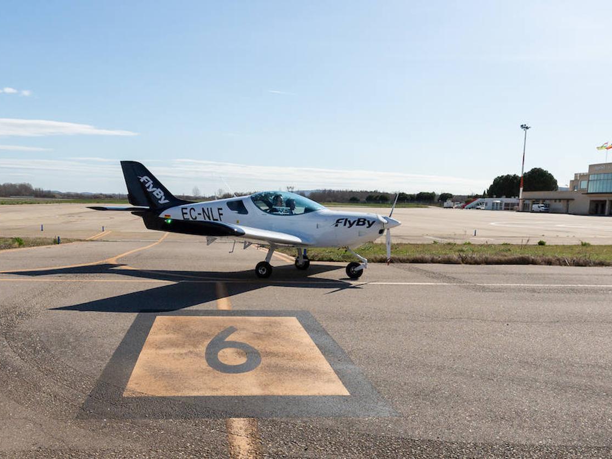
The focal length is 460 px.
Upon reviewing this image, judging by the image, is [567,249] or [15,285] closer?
[15,285]

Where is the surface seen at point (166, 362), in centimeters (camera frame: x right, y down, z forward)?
(-176, 167, 584)

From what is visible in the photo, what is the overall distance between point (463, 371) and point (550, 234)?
109 ft

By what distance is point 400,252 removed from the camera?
1847 cm

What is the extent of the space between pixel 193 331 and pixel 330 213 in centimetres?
625

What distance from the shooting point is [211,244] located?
2198cm

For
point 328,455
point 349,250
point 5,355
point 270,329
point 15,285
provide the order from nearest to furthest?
point 328,455, point 5,355, point 270,329, point 15,285, point 349,250

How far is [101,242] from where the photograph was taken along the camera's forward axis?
2128cm

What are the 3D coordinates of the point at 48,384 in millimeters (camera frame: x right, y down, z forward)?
(-2773, 1678, 5014)

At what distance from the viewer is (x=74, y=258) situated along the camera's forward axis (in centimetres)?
1546

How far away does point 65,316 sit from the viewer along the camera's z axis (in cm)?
794

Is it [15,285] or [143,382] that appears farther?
[15,285]

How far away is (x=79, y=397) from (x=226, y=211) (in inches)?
347

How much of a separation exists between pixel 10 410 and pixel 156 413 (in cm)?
137

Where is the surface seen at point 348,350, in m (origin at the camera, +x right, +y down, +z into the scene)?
(0.59, 1.70, 6.47)

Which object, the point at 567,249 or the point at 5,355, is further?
the point at 567,249

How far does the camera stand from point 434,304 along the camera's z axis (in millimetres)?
9461

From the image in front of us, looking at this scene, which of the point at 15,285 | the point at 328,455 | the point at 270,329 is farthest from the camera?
the point at 15,285

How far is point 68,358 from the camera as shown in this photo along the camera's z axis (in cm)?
583

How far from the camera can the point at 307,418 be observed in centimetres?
442

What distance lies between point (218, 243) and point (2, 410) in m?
18.0

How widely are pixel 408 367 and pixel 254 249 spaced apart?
14.4m

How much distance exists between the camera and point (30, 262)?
1418 cm
